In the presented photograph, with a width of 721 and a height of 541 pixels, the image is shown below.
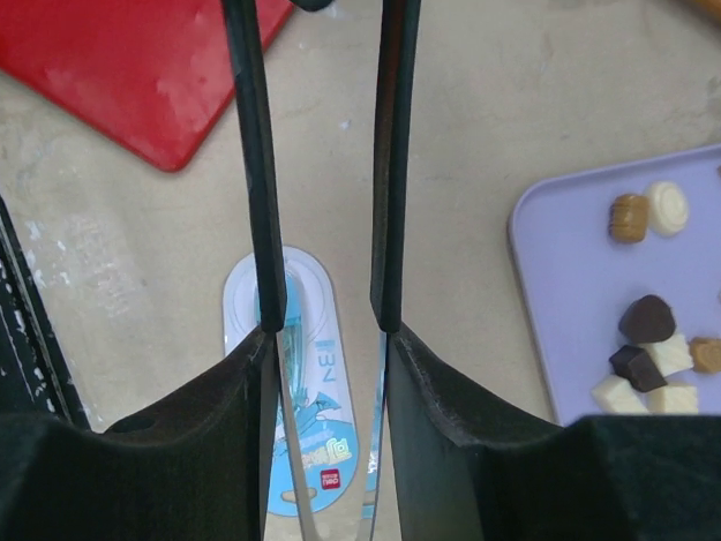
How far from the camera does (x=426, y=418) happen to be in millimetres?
80

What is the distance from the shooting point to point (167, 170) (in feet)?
1.053

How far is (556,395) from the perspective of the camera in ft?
1.077

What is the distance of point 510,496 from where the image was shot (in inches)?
1.90

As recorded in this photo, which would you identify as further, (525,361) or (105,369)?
(525,361)

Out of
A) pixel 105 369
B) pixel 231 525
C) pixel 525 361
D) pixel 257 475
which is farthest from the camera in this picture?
pixel 525 361

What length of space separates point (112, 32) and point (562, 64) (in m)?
0.315

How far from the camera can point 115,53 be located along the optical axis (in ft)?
1.080

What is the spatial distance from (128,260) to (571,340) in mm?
296

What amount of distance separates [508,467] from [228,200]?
305 mm

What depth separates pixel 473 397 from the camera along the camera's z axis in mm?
88

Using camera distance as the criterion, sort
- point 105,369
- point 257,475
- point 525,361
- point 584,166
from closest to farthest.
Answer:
point 257,475 < point 105,369 < point 525,361 < point 584,166

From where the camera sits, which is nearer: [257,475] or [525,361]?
[257,475]

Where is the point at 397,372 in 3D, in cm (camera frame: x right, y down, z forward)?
(0.8, 2.3, 11.2)

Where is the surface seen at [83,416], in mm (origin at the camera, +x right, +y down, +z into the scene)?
(-172, 91, 300)

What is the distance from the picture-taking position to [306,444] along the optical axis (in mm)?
311

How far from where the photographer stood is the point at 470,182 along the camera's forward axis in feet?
1.141

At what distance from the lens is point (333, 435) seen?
314mm

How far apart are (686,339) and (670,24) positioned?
0.762ft

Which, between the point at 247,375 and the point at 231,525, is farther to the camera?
the point at 247,375

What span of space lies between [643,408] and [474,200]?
0.172 metres

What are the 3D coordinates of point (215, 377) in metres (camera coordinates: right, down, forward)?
(-0.029, 0.021, 0.097)

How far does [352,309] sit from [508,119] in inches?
6.81
